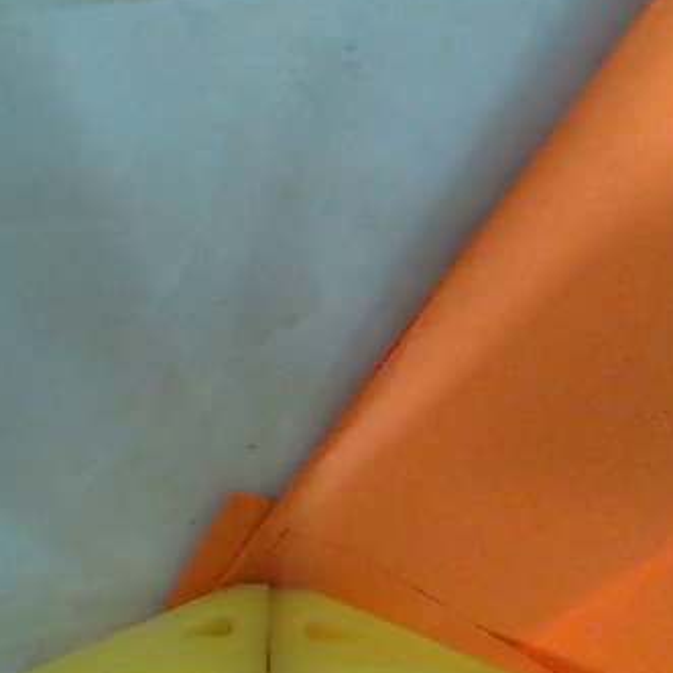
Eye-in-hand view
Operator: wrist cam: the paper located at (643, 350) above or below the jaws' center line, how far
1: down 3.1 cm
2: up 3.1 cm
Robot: 2
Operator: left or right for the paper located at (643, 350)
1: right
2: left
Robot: 1
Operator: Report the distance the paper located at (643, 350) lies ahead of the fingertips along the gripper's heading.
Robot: 1.1 cm
